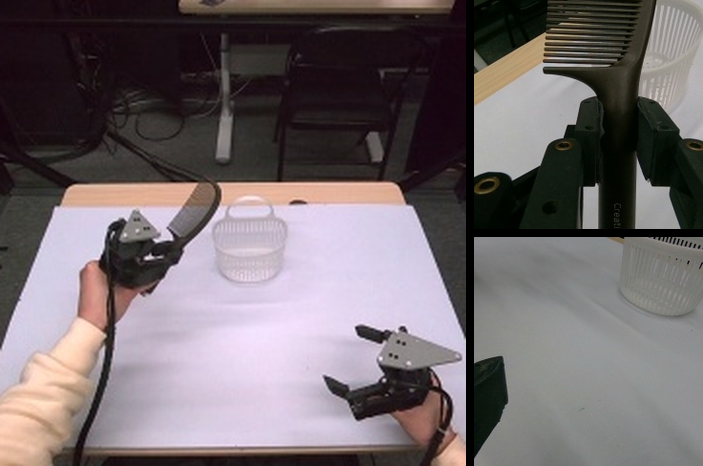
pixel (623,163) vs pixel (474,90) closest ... pixel (623,163)
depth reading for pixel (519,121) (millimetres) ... 287
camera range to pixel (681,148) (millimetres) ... 69
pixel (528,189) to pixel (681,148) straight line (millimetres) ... 54
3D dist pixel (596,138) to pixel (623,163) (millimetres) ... 28
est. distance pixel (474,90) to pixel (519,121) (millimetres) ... 143
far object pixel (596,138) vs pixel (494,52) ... pixel (494,52)
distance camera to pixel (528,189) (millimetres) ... 71
